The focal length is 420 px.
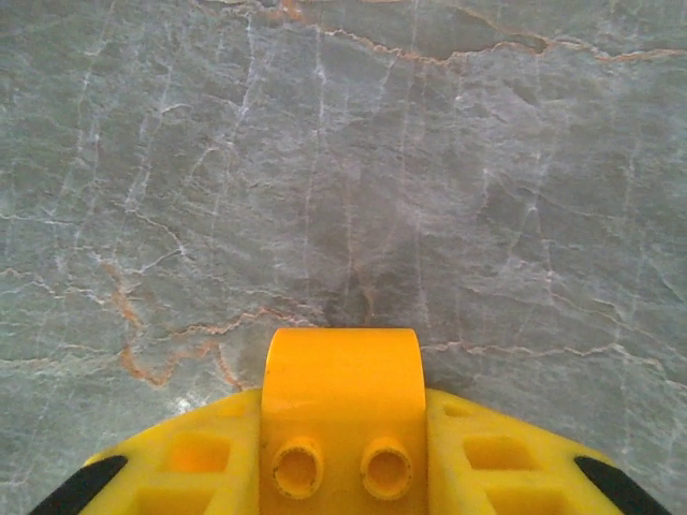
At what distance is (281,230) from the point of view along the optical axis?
0.10 m

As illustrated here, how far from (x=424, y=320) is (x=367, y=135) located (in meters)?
0.05

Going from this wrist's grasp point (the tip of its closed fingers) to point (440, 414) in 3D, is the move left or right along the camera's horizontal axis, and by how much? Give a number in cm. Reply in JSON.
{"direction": "right", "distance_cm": 1.7}

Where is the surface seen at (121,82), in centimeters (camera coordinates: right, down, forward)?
(-6.1, -4.6, 11.1)

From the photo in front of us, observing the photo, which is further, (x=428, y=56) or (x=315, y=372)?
(x=428, y=56)

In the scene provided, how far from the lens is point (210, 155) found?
108 mm

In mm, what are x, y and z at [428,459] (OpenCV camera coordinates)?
(12, 31, 63)

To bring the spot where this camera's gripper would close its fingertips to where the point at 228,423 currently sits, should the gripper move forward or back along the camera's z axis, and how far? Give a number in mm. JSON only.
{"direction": "back", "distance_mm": 19}

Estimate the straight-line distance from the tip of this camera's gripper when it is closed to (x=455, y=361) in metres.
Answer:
0.03

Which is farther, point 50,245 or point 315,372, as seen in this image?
point 50,245

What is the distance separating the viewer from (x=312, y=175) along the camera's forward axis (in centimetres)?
10.7

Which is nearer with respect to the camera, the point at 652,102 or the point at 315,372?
the point at 315,372

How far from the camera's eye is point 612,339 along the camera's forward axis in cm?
10.0

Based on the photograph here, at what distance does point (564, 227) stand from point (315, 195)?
0.205 feet

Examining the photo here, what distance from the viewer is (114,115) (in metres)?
0.11

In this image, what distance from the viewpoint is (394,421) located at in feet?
0.24

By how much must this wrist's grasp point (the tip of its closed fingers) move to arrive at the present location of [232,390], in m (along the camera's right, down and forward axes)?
(-0.028, -0.002, 0.008)

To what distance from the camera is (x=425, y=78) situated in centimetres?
10.9

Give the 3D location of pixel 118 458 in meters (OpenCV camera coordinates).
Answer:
(-0.035, 0.031, 0.063)

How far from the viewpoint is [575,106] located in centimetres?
10.7

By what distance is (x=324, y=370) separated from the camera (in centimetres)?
7.8

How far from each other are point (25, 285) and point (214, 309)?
4.9cm

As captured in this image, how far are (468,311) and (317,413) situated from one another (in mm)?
46

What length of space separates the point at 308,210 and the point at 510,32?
7.2cm

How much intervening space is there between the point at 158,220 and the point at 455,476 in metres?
0.09
